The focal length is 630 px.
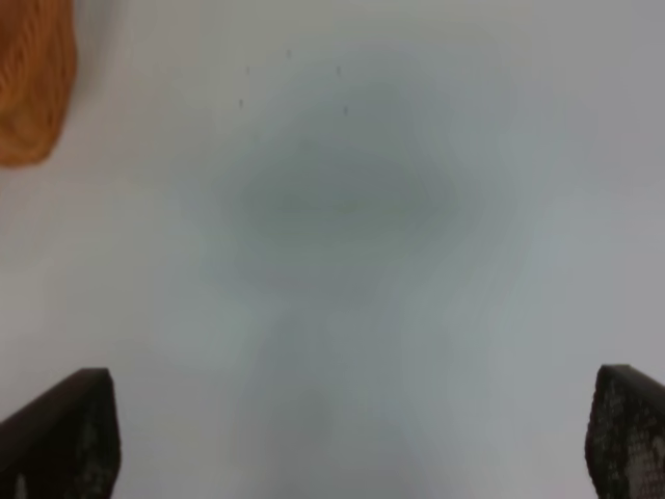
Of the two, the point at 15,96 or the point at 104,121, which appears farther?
the point at 104,121

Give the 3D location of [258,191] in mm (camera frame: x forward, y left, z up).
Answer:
(424, 51, 39)

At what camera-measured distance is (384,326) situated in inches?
14.94

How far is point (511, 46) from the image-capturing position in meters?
0.482

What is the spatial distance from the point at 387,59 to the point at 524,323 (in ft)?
0.729

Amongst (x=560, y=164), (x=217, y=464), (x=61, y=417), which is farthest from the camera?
(x=560, y=164)

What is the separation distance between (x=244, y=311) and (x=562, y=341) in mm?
190

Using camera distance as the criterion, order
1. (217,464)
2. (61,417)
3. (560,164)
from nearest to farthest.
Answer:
(61,417) < (217,464) < (560,164)

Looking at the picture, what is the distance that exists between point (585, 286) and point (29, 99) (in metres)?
0.349

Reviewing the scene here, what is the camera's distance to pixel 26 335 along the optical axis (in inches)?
14.83

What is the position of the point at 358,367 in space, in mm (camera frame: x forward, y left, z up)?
(367, -14, -68)

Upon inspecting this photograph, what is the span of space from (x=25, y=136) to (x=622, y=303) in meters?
0.377

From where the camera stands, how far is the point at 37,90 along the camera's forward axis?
0.380 metres

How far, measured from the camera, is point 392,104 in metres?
0.457

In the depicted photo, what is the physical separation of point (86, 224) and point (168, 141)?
0.261 feet

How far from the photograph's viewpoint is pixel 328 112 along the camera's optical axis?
0.453m

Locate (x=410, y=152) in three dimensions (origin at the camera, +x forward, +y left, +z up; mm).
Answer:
(438, -53, 68)

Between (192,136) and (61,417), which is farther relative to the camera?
(192,136)

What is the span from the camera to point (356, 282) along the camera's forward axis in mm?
394

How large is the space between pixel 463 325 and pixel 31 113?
289mm

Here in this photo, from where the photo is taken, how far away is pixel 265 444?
1.141 ft

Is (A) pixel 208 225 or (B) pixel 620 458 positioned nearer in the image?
(B) pixel 620 458

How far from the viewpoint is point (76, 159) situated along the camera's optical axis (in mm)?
435
